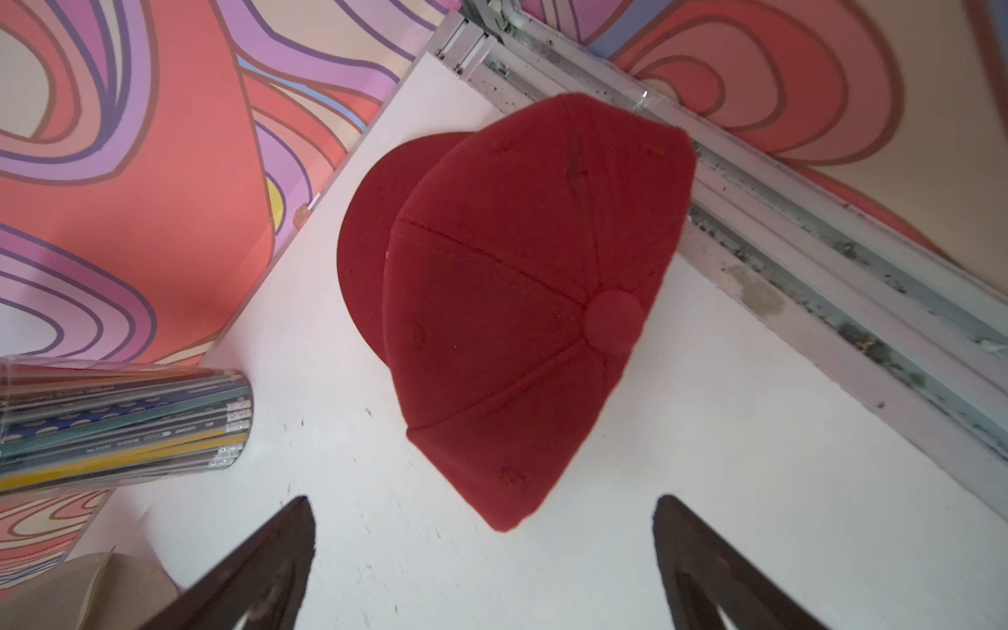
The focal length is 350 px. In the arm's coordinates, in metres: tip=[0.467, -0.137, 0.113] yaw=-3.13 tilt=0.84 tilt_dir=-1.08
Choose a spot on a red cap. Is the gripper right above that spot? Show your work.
Red cap: pixel (523, 219)
Going straight down, the gripper lands at: (528, 495)
Offset right in the picture: about 0.010 m
Offset up in the picture: about 0.082 m
Picture right, in the arm's axes = (cos(yaw), sin(yaw)) = (cos(-3.13), sin(-3.13)) = (-1.000, -0.012)
Picture up, in the arm's axes = (-sin(yaw), cos(yaw)) = (0.012, -1.000)
Move = offset right * picture right + offset up * picture up = 0.010 * (-1.000, -0.012) + 0.082 * (0.012, -1.000) = (-0.009, -0.082) m
Target = tip + move = (0.467, -0.137) + (-0.009, -0.082) = (0.458, -0.219) m
Length of the move = sqrt((-0.009)^2 + (-0.082)^2) = 0.082 m
Lined up (within 0.02 m)? 0.082 >= 0.02, so no
